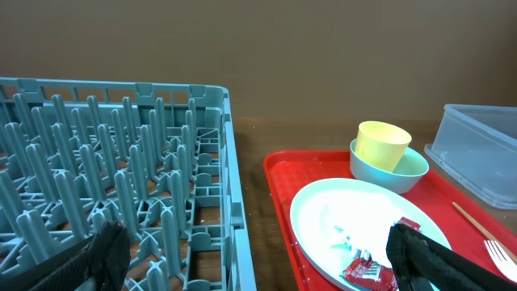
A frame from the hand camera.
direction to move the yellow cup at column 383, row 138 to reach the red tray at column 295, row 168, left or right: left
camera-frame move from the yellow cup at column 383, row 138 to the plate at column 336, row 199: 0.082 m to the left, 0.088 m down and 0.030 m back
